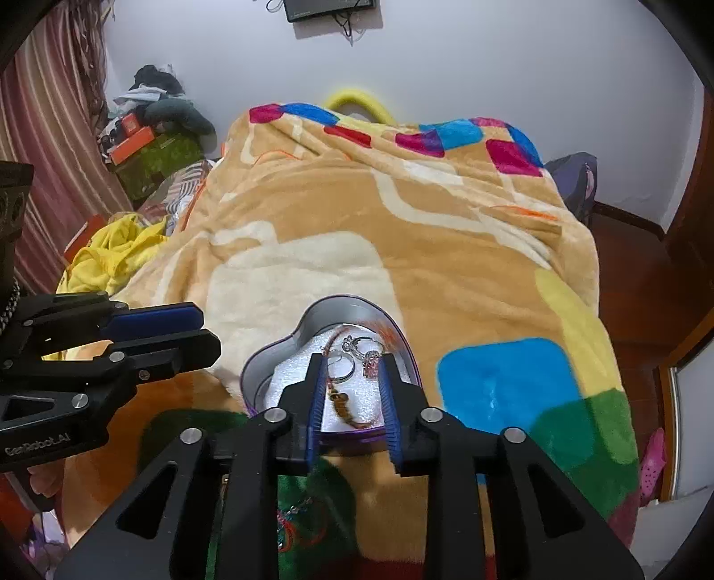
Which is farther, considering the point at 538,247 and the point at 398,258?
the point at 538,247

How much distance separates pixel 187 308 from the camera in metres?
0.129

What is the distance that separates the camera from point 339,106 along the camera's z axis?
1114 mm

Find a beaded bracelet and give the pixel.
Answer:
[346,408]

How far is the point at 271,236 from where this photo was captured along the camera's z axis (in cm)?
27.0

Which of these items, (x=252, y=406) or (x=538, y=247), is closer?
(x=252, y=406)

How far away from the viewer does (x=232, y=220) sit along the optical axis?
1.000 ft

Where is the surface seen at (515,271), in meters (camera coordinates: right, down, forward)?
(0.147, -0.021, 0.210)

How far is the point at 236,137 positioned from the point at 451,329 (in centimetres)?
65.7

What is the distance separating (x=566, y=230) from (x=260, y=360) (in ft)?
1.398

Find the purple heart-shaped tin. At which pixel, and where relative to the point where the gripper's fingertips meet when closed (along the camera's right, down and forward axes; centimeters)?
(277, 353), offset (-4.4, -0.1, 3.3)

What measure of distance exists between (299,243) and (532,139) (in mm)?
1353

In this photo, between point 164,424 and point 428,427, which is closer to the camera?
point 428,427

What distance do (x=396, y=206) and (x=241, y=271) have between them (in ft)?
0.547

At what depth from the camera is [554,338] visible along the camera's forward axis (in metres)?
0.162

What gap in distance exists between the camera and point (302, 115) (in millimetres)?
540

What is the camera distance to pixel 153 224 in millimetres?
779

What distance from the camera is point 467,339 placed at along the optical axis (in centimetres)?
17.8

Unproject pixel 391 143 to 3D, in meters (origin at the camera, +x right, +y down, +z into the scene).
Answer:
(0.097, -0.341, 0.551)
